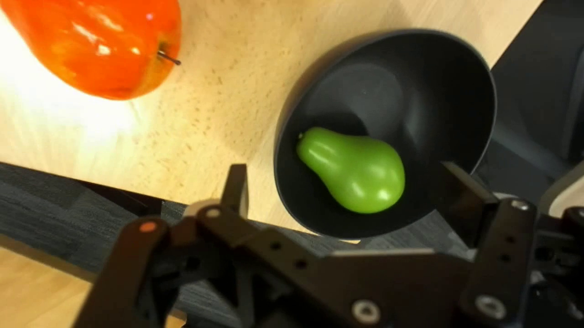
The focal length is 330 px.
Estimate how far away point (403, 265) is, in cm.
8.8
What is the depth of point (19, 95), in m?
0.224
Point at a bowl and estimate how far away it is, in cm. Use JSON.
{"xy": [433, 77], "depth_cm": 26.8}
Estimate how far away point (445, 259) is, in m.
0.091
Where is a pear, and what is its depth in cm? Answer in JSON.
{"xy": [358, 175], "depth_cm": 26.1}
